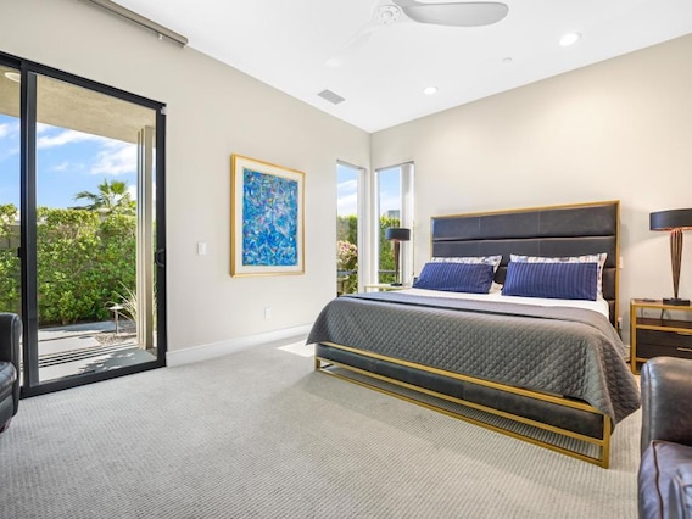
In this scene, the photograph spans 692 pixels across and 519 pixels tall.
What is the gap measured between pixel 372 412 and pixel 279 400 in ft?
2.25

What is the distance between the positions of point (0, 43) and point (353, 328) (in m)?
3.22

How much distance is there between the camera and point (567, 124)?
3.63 metres

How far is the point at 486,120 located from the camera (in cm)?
419

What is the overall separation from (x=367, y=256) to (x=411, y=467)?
3.90 meters

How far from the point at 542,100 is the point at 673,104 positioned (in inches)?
44.5

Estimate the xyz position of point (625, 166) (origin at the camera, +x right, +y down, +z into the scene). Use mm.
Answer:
(2809, -937, 3312)

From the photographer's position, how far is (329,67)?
3541 mm

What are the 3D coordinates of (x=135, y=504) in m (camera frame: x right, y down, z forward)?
(-0.89, 1.03, 1.41)

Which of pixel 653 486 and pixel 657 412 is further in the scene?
pixel 657 412

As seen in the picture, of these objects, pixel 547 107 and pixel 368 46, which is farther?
pixel 547 107

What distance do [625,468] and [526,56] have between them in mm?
3513

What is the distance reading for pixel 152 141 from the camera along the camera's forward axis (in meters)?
3.57

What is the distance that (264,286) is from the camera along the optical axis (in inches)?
157

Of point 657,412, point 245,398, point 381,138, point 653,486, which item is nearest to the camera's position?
point 653,486

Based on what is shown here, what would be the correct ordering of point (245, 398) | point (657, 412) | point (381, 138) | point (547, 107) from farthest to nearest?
point (381, 138) > point (547, 107) > point (245, 398) > point (657, 412)

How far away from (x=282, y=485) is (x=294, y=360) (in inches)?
72.1

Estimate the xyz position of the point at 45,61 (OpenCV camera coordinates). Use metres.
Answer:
(-2.21, -1.46, 2.48)

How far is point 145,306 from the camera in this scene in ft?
11.9

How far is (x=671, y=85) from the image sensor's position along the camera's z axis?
3064 mm

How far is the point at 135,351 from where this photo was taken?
11.7ft

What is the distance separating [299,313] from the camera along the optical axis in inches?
174

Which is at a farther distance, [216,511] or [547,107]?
[547,107]
